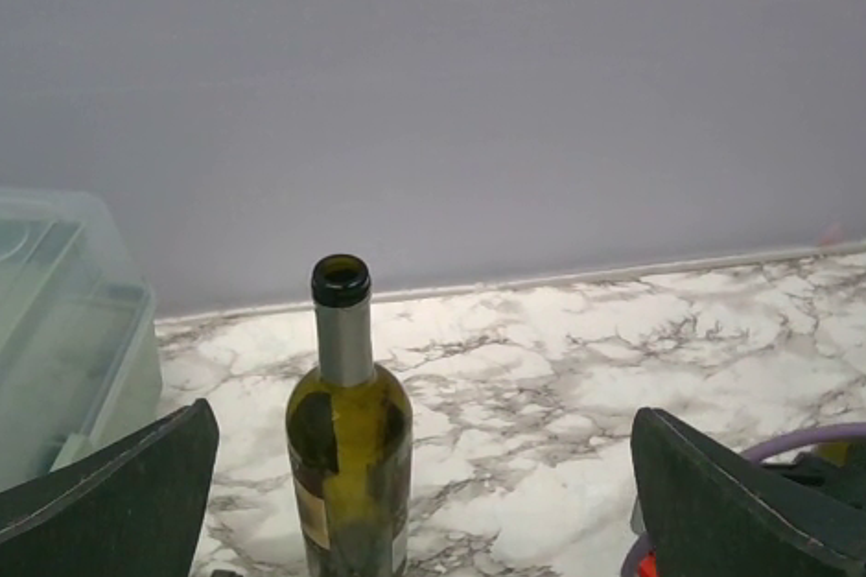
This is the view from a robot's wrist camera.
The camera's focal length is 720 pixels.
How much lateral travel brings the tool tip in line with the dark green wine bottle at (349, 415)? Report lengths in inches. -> Just about 2 inches left.
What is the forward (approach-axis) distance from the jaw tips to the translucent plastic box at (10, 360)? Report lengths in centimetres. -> 17 centimetres along the approach axis.
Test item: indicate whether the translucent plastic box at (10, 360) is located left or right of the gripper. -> I'm going with left.
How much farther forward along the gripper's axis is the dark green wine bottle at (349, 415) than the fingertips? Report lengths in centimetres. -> Around 14 centimetres forward.
